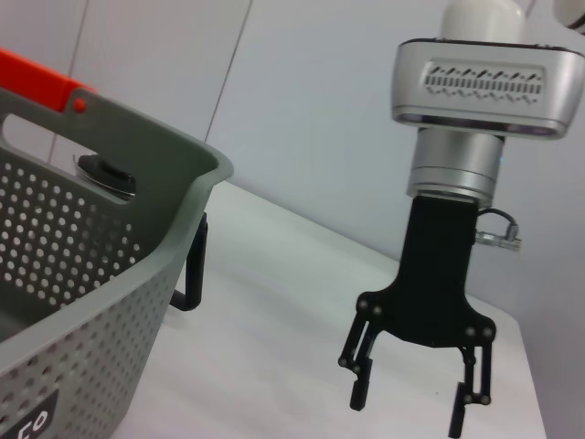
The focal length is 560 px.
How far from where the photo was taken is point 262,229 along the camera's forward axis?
808mm

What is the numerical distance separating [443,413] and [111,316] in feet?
1.288

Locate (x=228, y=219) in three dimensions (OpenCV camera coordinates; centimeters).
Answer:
(-8.2, -0.5, 79.3)

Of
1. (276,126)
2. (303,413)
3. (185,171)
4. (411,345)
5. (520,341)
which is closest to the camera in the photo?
(185,171)

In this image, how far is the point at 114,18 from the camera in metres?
0.670

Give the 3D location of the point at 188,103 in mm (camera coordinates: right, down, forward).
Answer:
(-168, -206, 958)

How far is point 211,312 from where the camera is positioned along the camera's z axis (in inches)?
21.61

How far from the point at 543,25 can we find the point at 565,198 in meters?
0.245

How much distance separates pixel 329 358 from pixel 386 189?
0.403 m

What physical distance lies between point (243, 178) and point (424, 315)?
0.629m

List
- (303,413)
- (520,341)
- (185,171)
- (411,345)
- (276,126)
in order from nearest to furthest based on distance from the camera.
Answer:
1. (185,171)
2. (303,413)
3. (411,345)
4. (520,341)
5. (276,126)

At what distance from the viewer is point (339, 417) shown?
47.3cm

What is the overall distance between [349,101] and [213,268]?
38.8 cm

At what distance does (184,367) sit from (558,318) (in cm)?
63.2

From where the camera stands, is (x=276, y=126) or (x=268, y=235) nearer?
(x=268, y=235)

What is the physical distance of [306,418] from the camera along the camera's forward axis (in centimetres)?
45.6

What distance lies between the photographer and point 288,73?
35.39 inches

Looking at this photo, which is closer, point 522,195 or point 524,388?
point 524,388

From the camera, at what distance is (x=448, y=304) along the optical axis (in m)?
0.367

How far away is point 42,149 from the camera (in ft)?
1.914

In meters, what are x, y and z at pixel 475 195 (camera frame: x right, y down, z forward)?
(0.123, -0.019, 0.366)

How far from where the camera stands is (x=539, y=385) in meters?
0.880

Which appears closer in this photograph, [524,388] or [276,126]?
[524,388]
